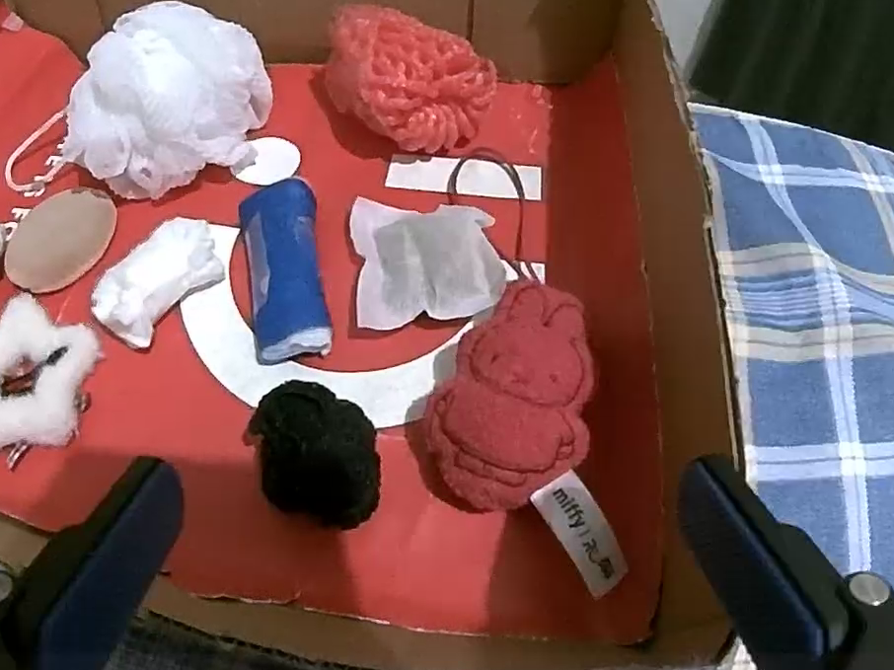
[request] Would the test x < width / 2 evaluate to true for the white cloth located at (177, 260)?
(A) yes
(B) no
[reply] A
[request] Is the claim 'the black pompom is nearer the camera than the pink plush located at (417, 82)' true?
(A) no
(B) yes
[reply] B
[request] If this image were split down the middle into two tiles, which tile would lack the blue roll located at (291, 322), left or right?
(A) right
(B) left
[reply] A
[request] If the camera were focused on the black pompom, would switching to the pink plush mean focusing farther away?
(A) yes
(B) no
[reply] A
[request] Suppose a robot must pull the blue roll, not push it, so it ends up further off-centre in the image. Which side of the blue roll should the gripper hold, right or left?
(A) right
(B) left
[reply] B
